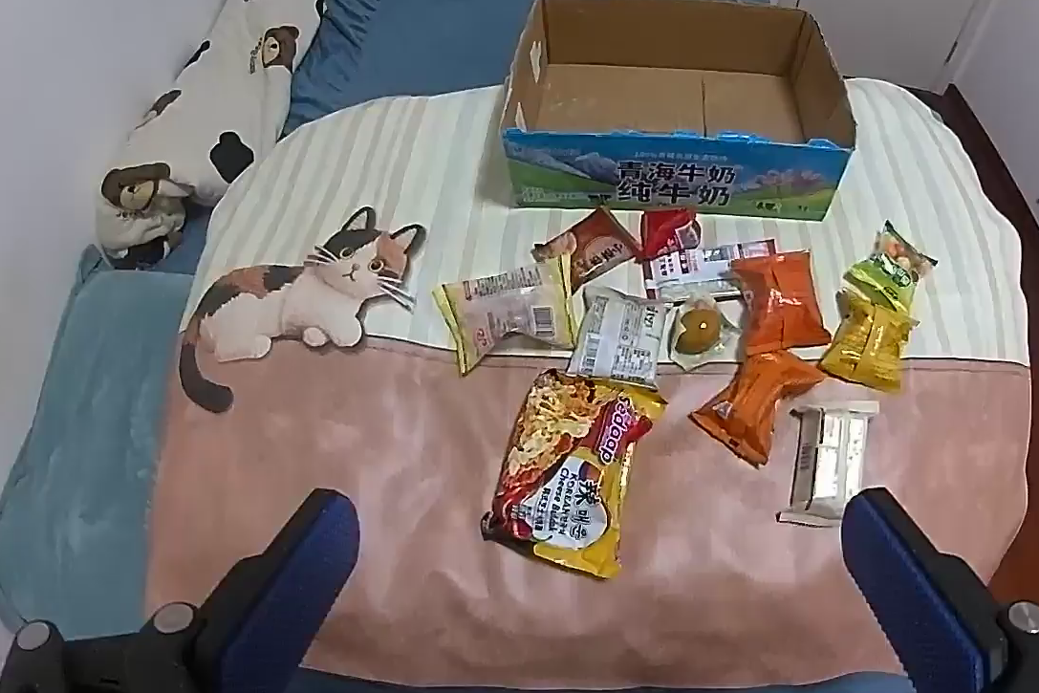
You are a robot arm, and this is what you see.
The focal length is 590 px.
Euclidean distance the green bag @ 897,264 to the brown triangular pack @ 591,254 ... 0.267 m
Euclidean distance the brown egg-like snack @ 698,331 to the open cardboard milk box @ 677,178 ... 0.131 m
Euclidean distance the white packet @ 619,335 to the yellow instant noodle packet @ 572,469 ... 0.110 m
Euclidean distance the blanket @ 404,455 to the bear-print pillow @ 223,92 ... 0.989 m
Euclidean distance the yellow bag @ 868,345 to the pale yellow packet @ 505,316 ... 0.291 m
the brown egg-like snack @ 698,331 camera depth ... 0.447 m
